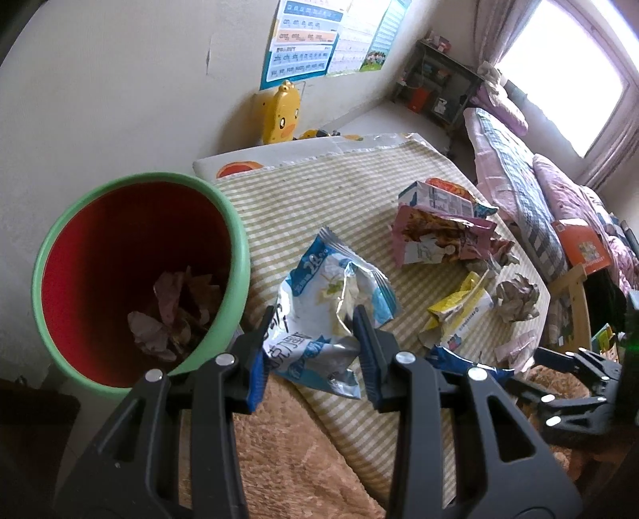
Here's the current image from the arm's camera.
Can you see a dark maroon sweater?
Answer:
No
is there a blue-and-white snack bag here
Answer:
Yes
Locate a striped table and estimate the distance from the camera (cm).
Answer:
(359, 191), 34.1 centimetres
